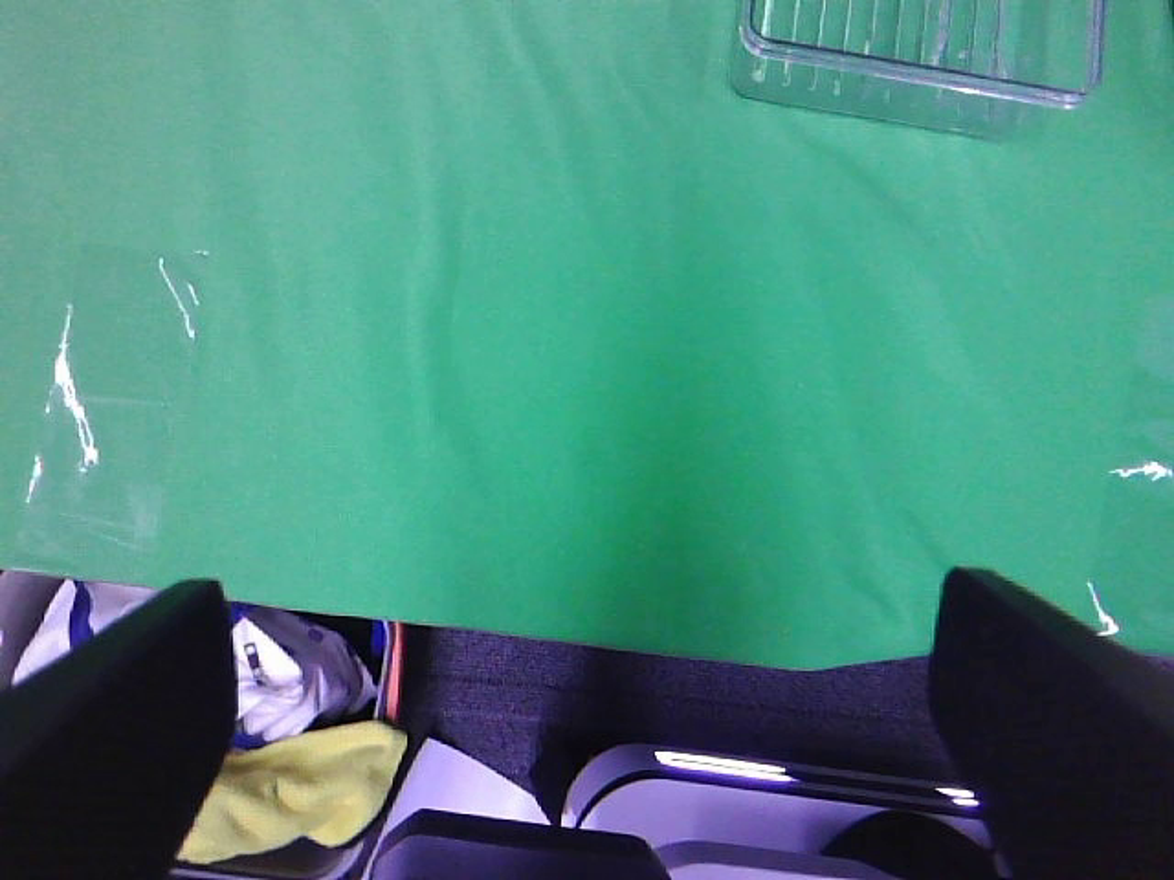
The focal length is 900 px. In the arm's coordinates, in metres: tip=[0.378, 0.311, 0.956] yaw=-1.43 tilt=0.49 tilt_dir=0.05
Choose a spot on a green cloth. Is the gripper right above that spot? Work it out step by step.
Green cloth: pixel (580, 343)
Spot straight below the gripper: (541, 555)
Offset right in the image: about 0.014 m
Offset up in the image: about 0.082 m
Image right, in the arm's axes = (cos(yaw), sin(yaw)) = (cos(-1.43), sin(-1.43)) = (0.140, -0.990)
Image up, in the arm's axes = (-sin(yaw), cos(yaw)) = (0.990, 0.140)
Move = offset right * image right + offset up * image up = 0.014 * (0.140, -0.990) + 0.082 * (0.990, 0.140) = (0.083, -0.002) m
Goal = tip + move = (0.378, 0.311) + (0.083, -0.002) = (0.461, 0.309) m
Distance to move = sqrt(0.083^2 + (-0.002)^2) = 0.083 m
Lined up (within 0.02 m)? 0.083 >= 0.02, so no
